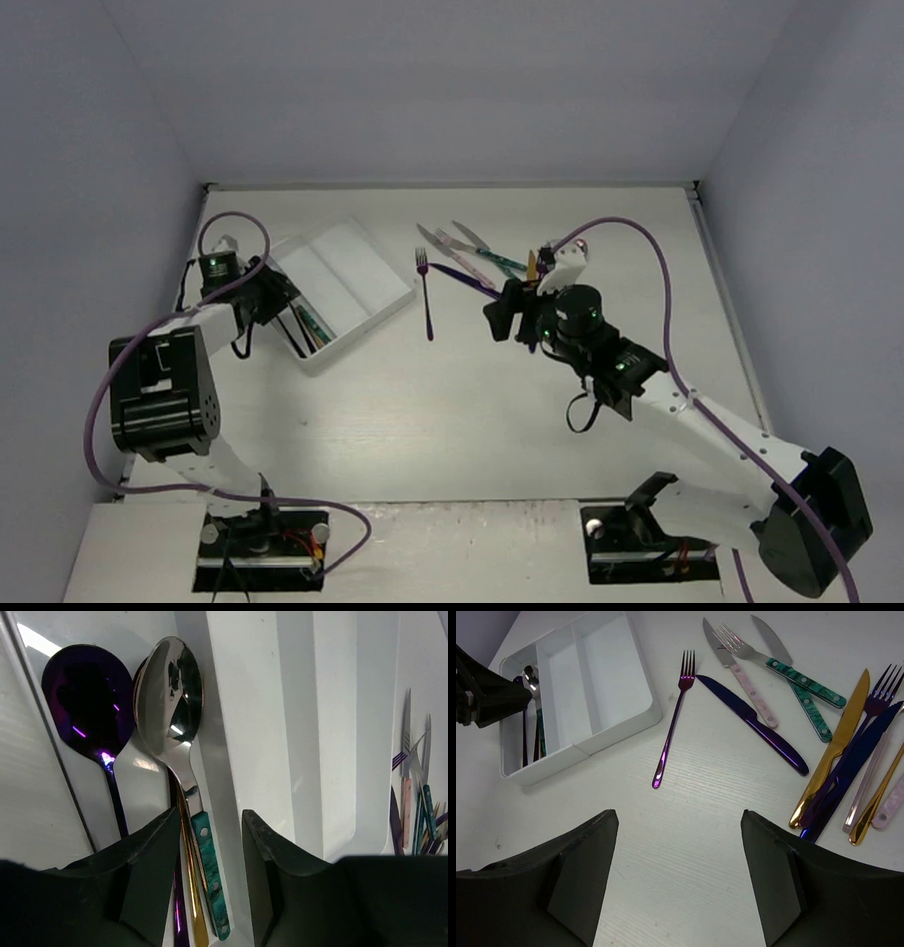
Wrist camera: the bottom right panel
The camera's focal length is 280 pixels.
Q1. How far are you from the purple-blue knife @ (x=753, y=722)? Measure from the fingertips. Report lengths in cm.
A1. around 24.3 cm

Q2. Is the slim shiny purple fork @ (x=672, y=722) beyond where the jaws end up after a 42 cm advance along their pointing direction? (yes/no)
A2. no

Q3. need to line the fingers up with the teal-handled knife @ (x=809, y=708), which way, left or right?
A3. right

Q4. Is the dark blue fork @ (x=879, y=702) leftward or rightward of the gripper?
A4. right

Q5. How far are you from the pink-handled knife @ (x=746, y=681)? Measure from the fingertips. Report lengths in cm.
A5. around 28.7 cm

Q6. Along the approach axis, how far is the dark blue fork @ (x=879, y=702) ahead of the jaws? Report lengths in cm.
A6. around 18.7 cm

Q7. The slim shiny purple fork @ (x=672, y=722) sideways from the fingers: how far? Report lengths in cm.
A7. 1.0 cm to the left

